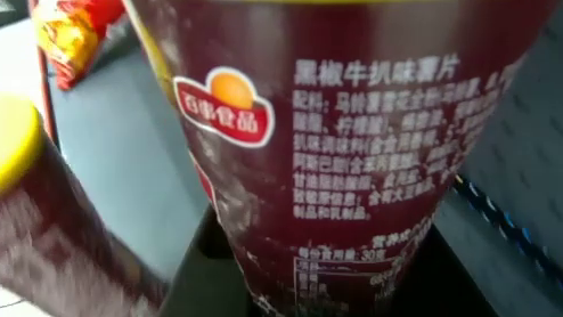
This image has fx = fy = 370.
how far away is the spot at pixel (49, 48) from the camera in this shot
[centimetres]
About 49.1 cm.

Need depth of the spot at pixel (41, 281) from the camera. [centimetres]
About 18.4 cm.

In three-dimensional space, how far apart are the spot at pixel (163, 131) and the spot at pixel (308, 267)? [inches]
About 14.9 in.

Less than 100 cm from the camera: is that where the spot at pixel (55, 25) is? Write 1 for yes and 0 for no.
1

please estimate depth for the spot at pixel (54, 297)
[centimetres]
About 19.6 cm.

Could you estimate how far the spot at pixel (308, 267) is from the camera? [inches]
About 2.5 in.

